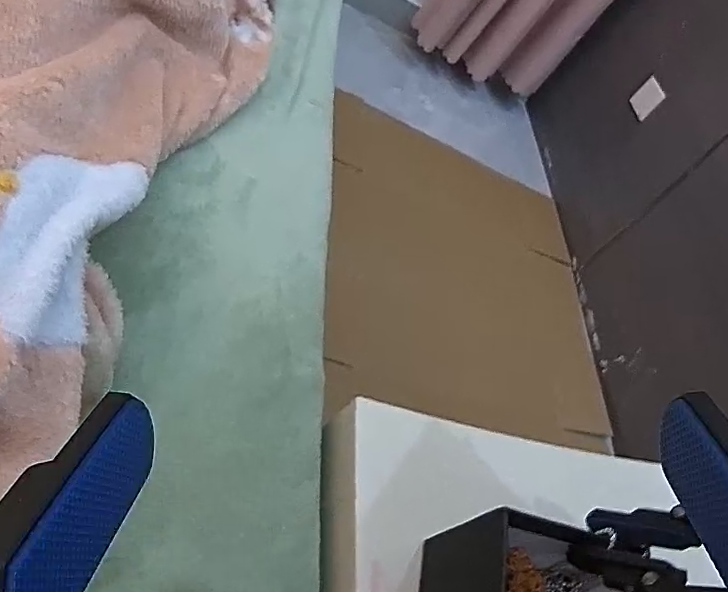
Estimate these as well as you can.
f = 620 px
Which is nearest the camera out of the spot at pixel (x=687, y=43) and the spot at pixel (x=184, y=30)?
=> The spot at pixel (x=184, y=30)
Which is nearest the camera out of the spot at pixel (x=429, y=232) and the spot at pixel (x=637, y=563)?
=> The spot at pixel (x=637, y=563)
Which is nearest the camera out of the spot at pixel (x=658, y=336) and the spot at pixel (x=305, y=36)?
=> The spot at pixel (x=305, y=36)
